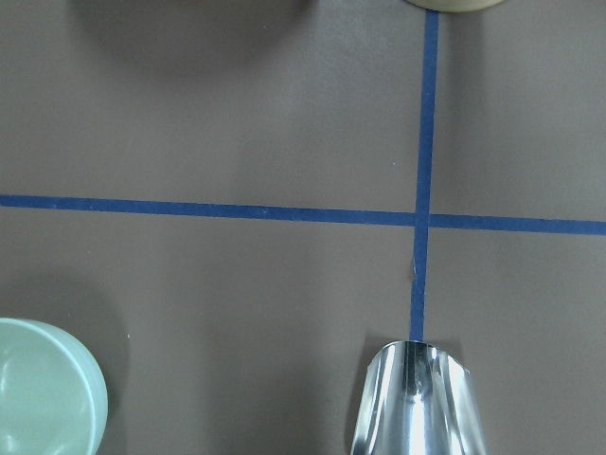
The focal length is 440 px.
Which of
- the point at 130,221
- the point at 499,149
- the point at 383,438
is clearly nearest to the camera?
the point at 383,438

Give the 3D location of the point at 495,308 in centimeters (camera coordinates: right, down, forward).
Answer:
(14.0, 6.0, 31.9)

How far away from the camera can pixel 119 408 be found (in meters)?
0.342

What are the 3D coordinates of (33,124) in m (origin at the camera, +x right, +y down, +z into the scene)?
(-0.219, -0.082, 0.354)

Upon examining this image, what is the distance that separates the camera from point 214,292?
1.107 ft

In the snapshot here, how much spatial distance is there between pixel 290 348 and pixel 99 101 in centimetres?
24.6

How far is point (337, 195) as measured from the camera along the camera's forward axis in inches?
13.05

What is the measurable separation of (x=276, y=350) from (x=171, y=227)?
0.125 m

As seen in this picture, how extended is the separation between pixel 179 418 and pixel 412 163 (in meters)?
0.263

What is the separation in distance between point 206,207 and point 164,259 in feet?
0.173

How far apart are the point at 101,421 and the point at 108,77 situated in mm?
262

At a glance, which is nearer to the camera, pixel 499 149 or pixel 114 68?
pixel 499 149

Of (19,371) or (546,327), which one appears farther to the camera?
(19,371)

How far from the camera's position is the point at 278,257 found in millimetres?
334

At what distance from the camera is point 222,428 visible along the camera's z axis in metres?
0.333

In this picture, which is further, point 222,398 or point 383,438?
point 222,398

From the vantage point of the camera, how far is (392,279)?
0.326 metres

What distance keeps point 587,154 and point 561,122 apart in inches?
1.14

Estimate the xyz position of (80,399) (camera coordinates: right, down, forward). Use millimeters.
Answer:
(-173, 135, 339)

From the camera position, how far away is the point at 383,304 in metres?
0.326

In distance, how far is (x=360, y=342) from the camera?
327mm

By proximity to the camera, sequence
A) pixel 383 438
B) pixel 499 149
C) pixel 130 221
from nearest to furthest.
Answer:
1. pixel 383 438
2. pixel 499 149
3. pixel 130 221

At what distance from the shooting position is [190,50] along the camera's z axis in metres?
0.345
